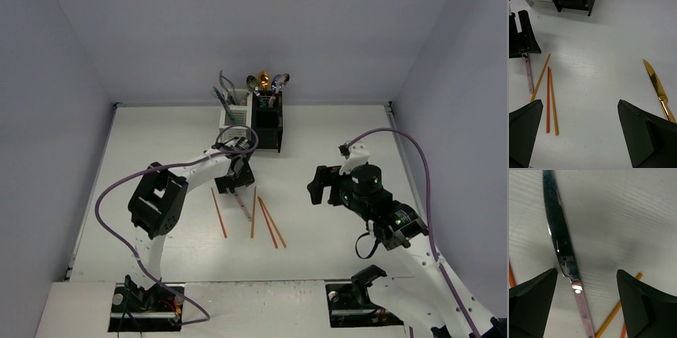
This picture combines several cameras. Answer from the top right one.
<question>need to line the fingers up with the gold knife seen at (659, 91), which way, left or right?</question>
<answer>right</answer>
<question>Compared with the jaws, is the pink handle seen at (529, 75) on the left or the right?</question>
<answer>left</answer>
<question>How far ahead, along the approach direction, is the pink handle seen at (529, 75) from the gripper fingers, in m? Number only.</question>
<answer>0.207</answer>
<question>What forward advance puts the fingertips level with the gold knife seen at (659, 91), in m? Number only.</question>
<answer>0.124</answer>
